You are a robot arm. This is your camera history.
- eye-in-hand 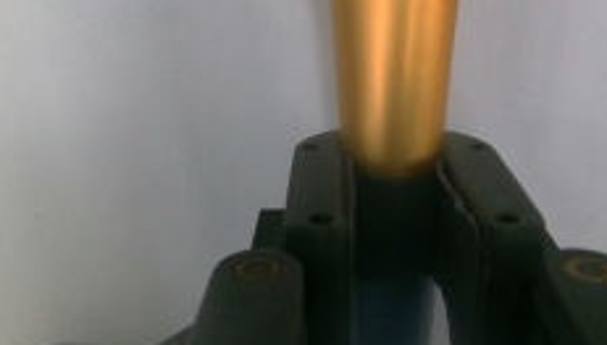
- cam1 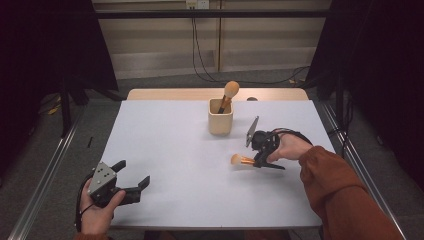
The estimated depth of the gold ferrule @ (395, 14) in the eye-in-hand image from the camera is eight centimetres.
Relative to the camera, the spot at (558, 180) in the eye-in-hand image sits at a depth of twelve centimetres.
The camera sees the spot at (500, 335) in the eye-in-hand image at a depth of seven centimetres.
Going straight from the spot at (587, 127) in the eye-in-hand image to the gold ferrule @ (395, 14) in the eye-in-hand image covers six centimetres.
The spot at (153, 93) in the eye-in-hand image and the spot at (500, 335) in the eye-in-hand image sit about nine centimetres from each other.
